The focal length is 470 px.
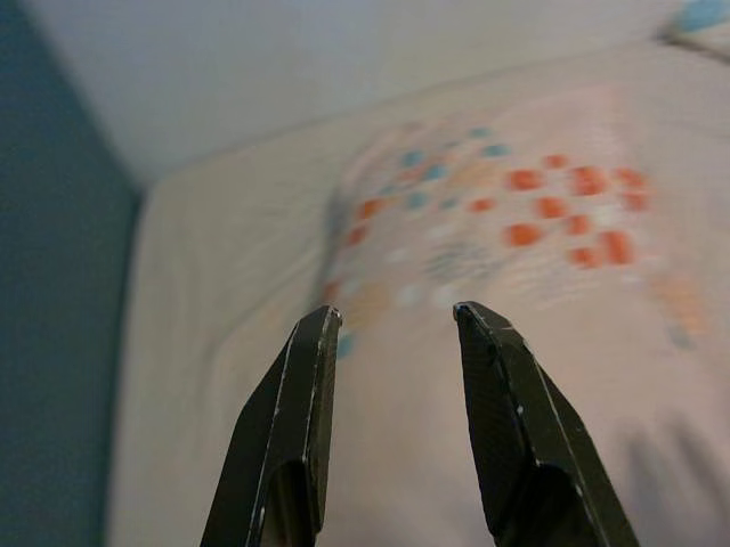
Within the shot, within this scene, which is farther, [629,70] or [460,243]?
[629,70]

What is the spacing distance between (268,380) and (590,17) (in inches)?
43.43

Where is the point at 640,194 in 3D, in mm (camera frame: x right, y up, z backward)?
(275, 79, -464)

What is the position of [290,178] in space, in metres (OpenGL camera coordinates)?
(-0.138, 0.171, -0.840)

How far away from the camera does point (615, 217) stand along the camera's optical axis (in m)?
0.433

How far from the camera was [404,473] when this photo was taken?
334mm

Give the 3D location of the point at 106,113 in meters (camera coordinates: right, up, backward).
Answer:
(-0.466, 0.286, -0.830)

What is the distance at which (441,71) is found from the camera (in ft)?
3.035

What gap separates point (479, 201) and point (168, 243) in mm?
562

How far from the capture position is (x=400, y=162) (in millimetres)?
597

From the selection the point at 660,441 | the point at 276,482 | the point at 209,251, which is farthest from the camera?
the point at 209,251

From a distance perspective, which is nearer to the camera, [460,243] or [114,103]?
[460,243]

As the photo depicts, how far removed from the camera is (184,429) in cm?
54.5

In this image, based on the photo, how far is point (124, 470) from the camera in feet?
1.701

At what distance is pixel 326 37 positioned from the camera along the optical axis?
83.3 centimetres

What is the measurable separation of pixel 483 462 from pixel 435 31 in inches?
36.49

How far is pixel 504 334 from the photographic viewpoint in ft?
0.297

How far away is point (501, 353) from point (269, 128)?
2.988 ft

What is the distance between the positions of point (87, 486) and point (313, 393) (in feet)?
1.760

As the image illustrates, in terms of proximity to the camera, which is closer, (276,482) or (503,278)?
(276,482)

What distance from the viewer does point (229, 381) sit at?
583mm

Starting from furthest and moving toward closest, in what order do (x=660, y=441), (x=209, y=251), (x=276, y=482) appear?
(x=209, y=251) → (x=660, y=441) → (x=276, y=482)

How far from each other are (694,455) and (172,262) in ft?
2.370
